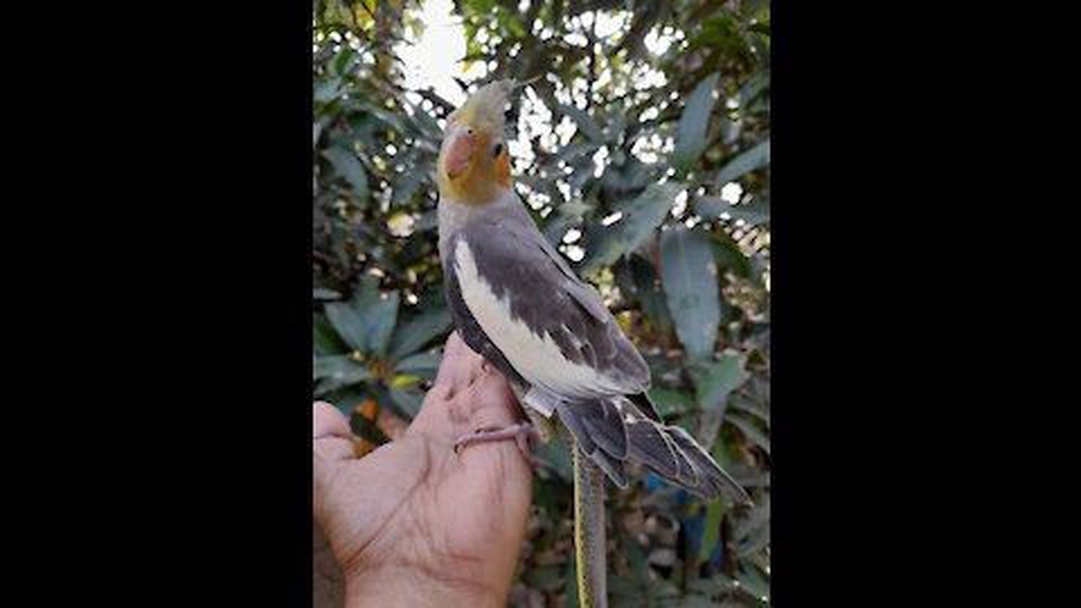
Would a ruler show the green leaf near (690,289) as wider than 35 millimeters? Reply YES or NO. YES
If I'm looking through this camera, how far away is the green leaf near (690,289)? roughly 1.069 meters
